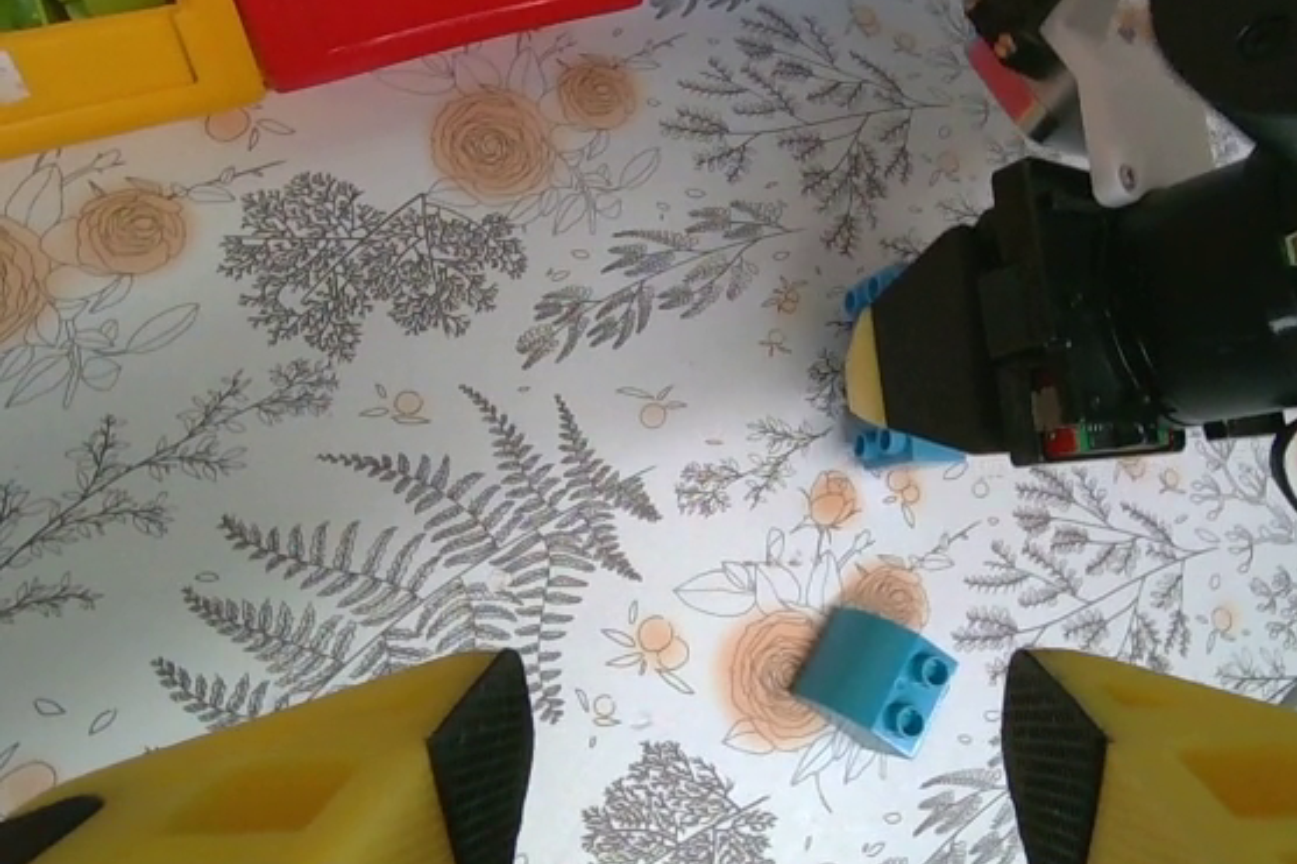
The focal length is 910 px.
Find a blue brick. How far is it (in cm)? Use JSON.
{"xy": [872, 674], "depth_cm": 26.4}
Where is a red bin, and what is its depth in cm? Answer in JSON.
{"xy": [334, 3], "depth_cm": 24.9}
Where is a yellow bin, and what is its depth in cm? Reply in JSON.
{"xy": [89, 78], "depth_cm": 22.7}
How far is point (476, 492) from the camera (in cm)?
26.5
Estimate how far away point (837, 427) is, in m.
0.309
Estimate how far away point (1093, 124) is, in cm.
21.4
